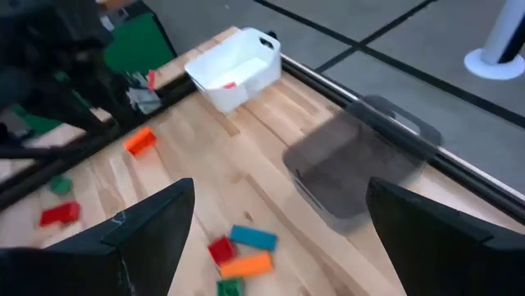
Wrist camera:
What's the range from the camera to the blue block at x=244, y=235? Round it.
The depth is 16 inches.

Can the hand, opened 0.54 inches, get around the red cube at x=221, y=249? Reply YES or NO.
NO

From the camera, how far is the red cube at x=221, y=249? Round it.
16 inches.

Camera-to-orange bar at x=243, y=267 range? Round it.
Around 15 inches.

